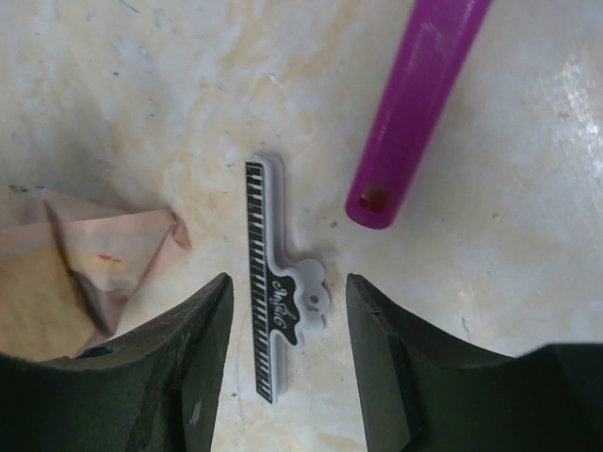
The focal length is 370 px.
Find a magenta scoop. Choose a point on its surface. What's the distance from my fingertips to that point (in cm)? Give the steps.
Where the fingertips would meet: pixel (292, 279), depth ~ 14.9 cm
Magenta scoop: pixel (443, 27), depth ~ 11.3 cm
Ahead = object depth - fingertip depth = 11.3 - 14.9 = -3.6 cm
Right of the fingertips ~ 4.7 cm
Down from the fingertips ~ -8.2 cm
Distance = sqrt(ahead**2 + right**2 + down**2) = sqrt((-3.6)**2 + 4.7**2 + (-8.2)**2) = 10.1 cm
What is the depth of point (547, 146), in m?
0.140
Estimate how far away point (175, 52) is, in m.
0.197
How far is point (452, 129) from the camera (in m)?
0.152
